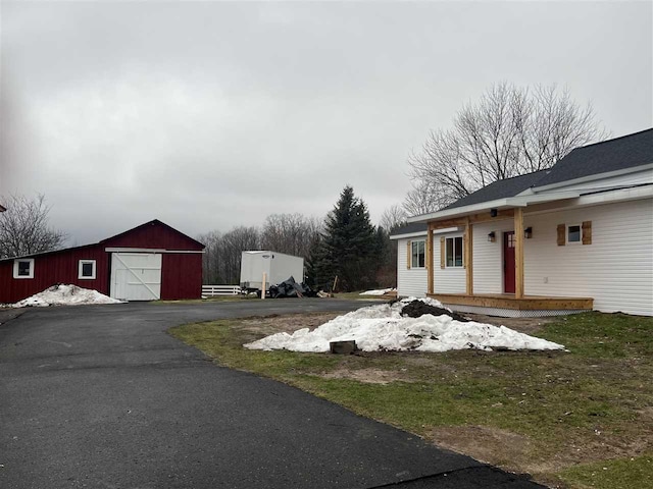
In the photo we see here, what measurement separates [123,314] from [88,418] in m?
12.7

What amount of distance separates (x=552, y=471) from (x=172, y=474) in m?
2.94

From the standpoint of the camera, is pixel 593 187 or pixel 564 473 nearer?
pixel 564 473

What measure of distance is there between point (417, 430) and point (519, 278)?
407 inches

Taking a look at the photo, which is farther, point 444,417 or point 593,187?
point 593,187

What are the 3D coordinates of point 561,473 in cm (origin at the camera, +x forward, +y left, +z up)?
(383, -183, -178)

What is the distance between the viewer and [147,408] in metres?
5.51

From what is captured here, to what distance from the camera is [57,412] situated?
533 cm

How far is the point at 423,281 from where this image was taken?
23.7m

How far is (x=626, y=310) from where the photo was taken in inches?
511

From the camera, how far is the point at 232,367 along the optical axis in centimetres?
796

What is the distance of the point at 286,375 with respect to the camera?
7.34m

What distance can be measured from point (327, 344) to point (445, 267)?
12.8 m

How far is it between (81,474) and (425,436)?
293 centimetres

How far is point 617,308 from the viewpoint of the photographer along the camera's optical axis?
13.2 meters

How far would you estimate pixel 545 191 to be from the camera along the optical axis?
1716 cm

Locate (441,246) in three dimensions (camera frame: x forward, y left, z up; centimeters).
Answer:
(2158, -503, -7)

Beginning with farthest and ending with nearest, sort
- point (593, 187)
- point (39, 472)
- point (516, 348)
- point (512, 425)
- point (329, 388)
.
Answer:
point (593, 187)
point (516, 348)
point (329, 388)
point (512, 425)
point (39, 472)

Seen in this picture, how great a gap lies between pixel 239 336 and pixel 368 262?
3303 centimetres

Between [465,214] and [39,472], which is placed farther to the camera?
[465,214]

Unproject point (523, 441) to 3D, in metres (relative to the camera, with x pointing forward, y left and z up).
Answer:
(4.55, -1.82, -1.82)

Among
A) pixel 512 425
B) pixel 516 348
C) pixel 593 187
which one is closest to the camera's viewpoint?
pixel 512 425

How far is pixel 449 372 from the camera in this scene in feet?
24.6
